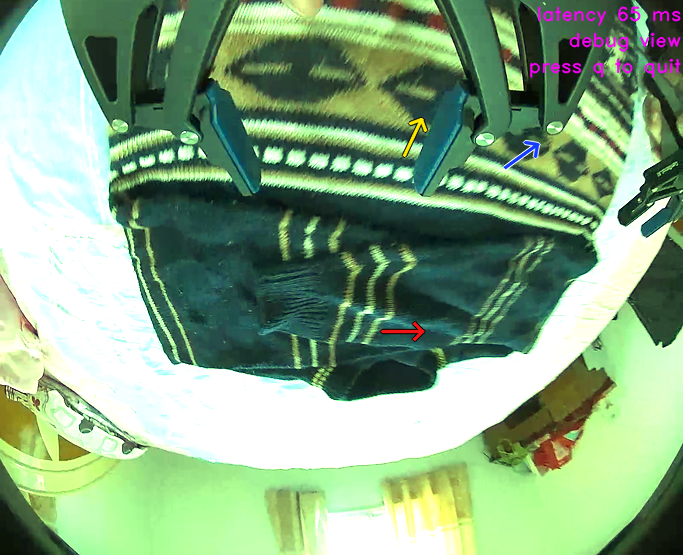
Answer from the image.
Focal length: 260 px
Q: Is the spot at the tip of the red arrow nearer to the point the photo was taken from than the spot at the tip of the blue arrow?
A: nope
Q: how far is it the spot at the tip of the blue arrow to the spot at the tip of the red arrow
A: Around 0.191 metres.
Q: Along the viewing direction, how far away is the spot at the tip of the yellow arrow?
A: Estimated at 0.129 metres.
